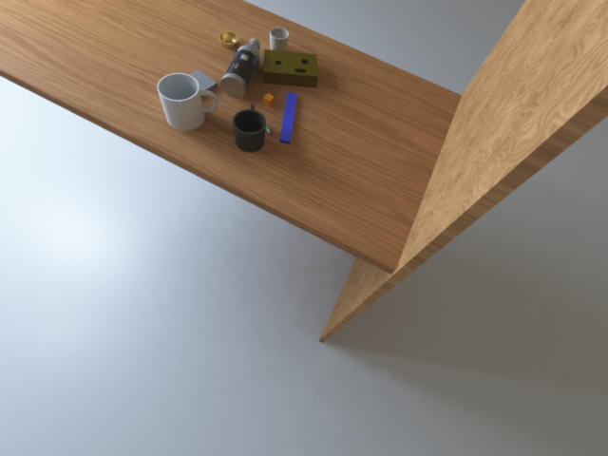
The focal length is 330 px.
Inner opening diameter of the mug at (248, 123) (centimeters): 6.3
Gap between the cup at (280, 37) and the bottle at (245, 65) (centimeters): 3.1
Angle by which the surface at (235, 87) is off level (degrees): 90
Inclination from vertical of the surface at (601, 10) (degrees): 0
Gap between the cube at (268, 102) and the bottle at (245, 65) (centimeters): 4.5
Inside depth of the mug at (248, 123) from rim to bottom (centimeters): 5.9
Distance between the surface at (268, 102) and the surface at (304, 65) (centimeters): 15.3
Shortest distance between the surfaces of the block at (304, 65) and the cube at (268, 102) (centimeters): 5.7
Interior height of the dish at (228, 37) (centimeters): 1.8
